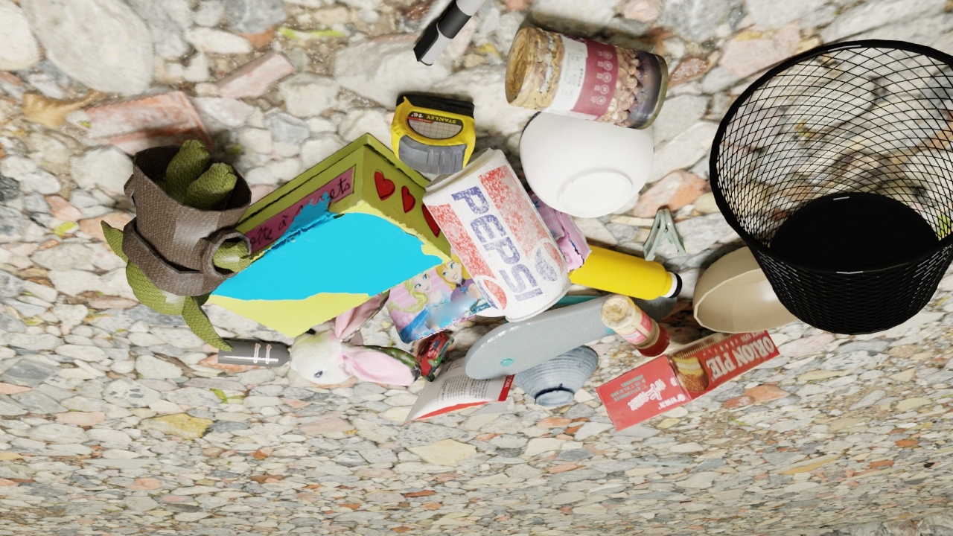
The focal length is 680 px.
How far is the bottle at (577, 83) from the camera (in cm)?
49.4
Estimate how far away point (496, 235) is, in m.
0.55
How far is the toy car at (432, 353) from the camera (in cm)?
88.8
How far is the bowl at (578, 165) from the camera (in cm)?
57.1
